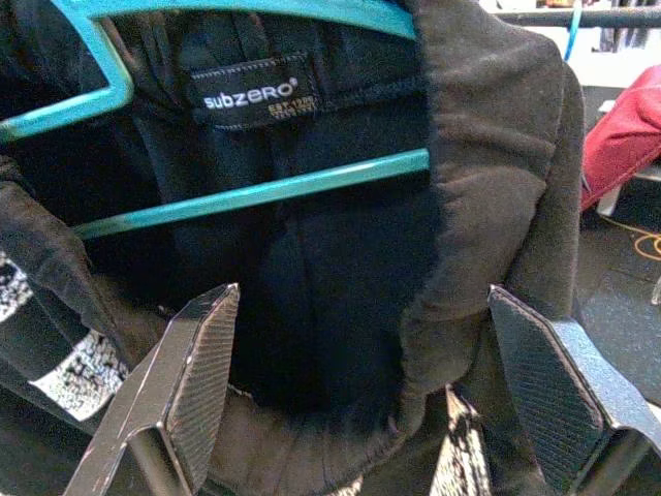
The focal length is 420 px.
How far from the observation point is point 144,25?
164 mm

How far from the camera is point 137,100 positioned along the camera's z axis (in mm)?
179

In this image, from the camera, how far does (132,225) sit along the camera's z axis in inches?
8.05

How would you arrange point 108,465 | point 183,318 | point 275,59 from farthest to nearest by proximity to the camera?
point 275,59 → point 183,318 → point 108,465

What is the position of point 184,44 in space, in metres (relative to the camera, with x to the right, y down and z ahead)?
(-0.059, -0.080, 0.168)

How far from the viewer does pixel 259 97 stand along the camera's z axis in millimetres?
170

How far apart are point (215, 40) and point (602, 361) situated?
0.164 meters

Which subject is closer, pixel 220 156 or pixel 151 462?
pixel 151 462

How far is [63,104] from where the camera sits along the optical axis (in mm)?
173

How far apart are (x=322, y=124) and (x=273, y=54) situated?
3.6 centimetres

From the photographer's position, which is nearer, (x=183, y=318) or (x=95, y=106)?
(x=183, y=318)

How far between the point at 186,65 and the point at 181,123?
3.0cm

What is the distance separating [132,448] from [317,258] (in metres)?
0.167

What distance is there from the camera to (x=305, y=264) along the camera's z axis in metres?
0.231

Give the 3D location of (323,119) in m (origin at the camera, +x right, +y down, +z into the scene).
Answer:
(-0.003, -0.054, 0.183)

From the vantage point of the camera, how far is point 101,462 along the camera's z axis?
2.50 inches

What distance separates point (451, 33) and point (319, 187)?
8.0 cm

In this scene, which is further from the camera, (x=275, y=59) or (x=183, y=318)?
(x=275, y=59)

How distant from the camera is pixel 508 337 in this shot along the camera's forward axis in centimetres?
10.2

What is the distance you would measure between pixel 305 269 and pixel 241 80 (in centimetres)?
10.6

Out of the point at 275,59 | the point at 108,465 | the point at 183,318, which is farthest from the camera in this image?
the point at 275,59

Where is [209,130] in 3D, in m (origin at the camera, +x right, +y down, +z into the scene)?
(-0.058, -0.053, 0.196)

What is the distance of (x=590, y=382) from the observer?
7.3 cm
